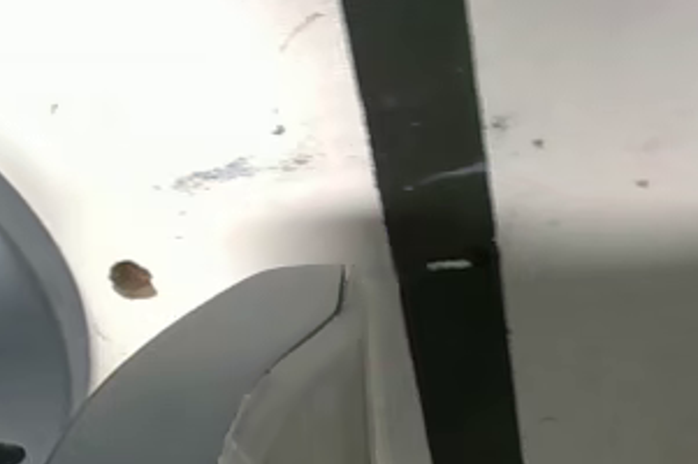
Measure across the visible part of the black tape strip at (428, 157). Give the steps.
True span ≈ 1.8 cm
Edges: (377, 165), (483, 150)
Apparent span = √((483 − 377)² + (165 − 150)²) = 107 px
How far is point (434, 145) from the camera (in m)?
0.16
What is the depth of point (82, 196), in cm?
16.9
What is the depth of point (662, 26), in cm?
14.1
